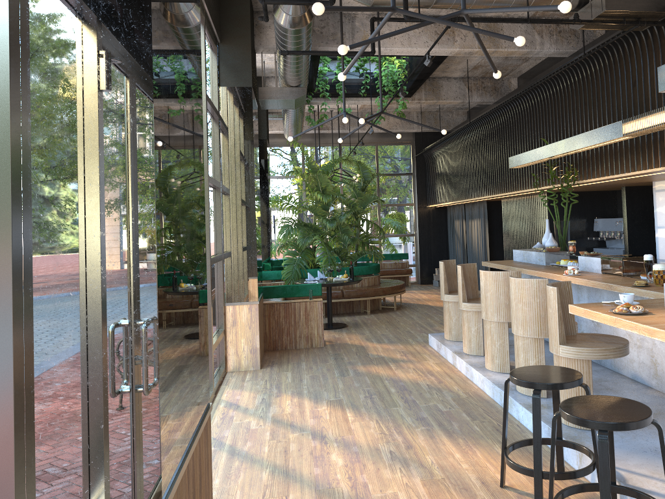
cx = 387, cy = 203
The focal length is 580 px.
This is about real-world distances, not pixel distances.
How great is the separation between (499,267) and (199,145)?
5240mm

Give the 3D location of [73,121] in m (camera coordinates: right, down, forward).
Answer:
(-0.96, -0.25, 1.76)

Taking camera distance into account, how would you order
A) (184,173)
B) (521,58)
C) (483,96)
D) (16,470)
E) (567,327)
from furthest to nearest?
(483,96), (521,58), (567,327), (184,173), (16,470)

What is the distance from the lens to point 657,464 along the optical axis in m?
3.37

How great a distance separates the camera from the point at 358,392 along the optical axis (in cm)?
557

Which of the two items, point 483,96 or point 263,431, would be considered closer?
point 263,431

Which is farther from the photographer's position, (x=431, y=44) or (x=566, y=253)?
(x=431, y=44)

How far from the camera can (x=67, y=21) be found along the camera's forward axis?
1.77 m

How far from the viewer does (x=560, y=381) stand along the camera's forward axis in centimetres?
319

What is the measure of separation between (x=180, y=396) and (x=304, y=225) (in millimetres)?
9275

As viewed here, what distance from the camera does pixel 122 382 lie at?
175 centimetres

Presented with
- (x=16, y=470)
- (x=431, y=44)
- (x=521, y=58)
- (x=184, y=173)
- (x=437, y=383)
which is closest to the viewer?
(x=16, y=470)

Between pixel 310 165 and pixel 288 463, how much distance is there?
26.7 feet

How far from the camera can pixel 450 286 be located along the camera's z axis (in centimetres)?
744

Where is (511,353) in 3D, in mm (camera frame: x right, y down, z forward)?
(1355, 1641, 6295)

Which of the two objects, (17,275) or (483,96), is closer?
(17,275)

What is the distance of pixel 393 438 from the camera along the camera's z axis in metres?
4.32

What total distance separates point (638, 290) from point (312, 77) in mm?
6528

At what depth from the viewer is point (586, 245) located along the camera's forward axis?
30.7 feet

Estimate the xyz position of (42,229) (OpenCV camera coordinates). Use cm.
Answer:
(-104, 8, 173)

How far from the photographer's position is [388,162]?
15360 millimetres

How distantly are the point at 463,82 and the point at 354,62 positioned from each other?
25.7 feet

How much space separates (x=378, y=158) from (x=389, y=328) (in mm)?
7068
